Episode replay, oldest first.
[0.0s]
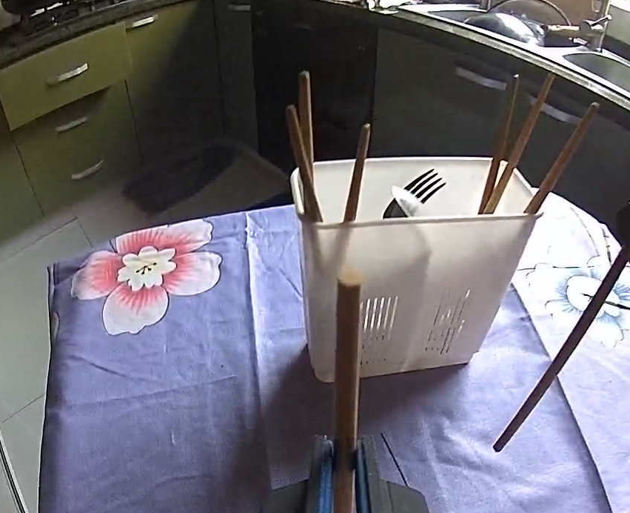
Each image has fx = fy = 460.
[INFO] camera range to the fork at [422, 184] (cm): 28.3
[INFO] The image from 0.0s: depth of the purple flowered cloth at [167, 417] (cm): 31.9
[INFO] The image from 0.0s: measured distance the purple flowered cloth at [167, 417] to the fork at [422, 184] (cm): 24.9
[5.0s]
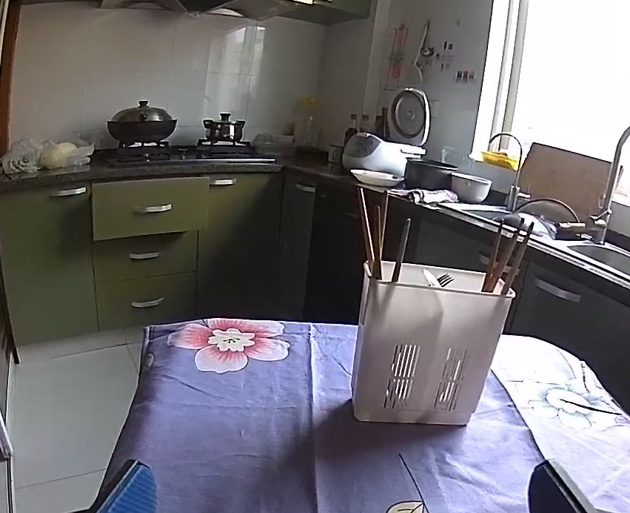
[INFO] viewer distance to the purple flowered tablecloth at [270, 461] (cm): 38.0
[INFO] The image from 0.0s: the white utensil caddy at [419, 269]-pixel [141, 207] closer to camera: white utensil caddy at [419, 269]
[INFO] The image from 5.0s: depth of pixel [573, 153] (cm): 146.6
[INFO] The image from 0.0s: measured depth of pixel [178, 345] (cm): 36.9
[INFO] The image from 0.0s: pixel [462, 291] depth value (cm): 28.2
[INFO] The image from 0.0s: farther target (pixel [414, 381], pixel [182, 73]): pixel [182, 73]
